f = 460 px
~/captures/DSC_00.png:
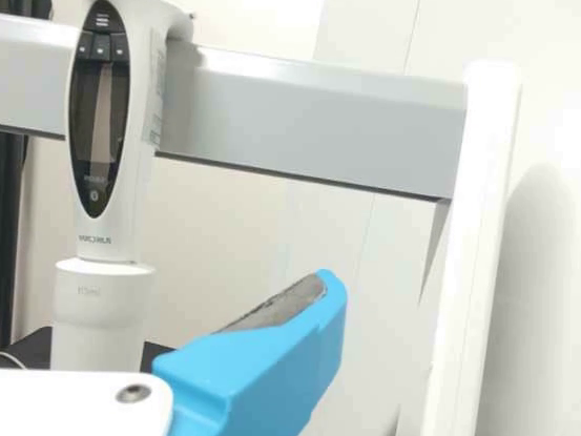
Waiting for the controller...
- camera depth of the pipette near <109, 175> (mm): 178
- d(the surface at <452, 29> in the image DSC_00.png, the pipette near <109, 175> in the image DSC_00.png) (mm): 216
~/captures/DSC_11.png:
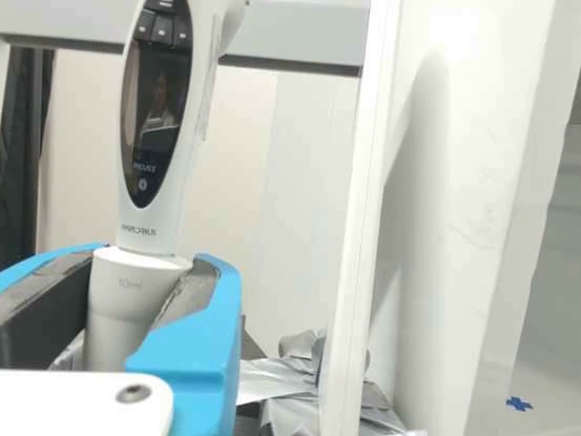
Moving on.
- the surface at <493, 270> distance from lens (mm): 270
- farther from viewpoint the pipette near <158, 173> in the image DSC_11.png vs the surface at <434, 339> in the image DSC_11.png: surface at <434, 339> in the image DSC_11.png
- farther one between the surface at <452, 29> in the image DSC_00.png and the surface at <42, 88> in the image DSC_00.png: surface at <452, 29> in the image DSC_00.png
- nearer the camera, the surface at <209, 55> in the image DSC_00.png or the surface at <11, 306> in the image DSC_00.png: surface at <209, 55> in the image DSC_00.png
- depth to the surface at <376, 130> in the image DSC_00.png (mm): 193
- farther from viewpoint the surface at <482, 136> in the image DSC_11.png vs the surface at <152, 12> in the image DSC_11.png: surface at <482, 136> in the image DSC_11.png
